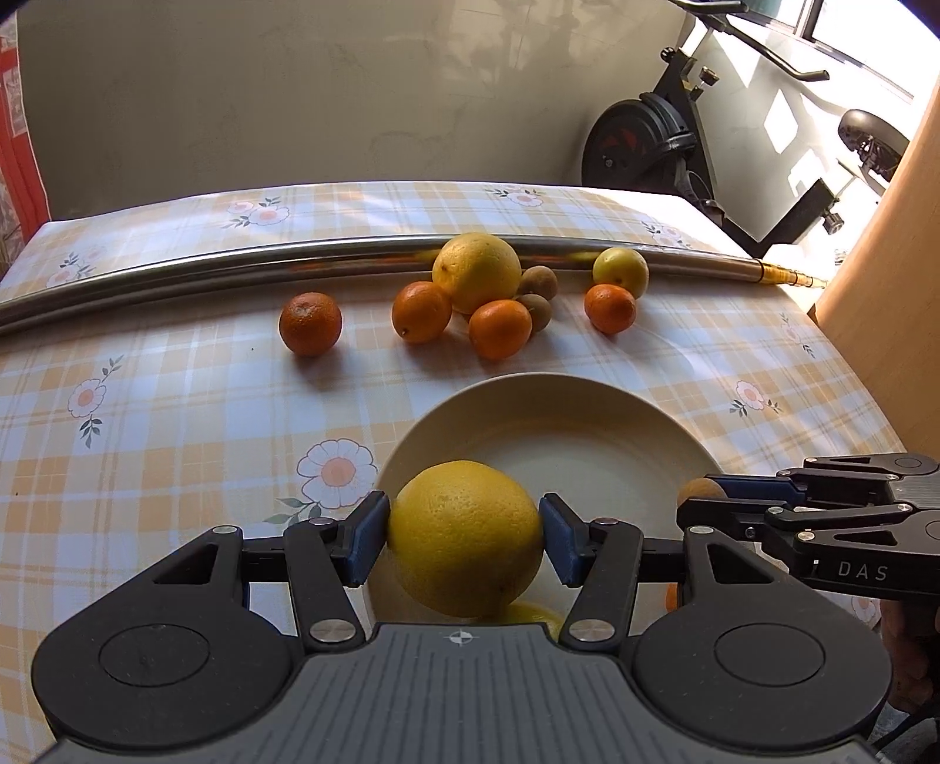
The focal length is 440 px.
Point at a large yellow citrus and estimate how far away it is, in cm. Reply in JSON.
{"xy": [465, 529], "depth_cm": 12.6}
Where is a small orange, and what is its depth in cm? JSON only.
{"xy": [500, 324], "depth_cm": 25.8}
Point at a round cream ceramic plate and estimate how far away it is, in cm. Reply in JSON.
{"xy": [579, 439], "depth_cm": 24.2}
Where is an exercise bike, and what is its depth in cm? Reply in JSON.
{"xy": [647, 144], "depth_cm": 103.1}
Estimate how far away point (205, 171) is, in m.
1.092
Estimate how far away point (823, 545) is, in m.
0.108
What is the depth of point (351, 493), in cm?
20.6
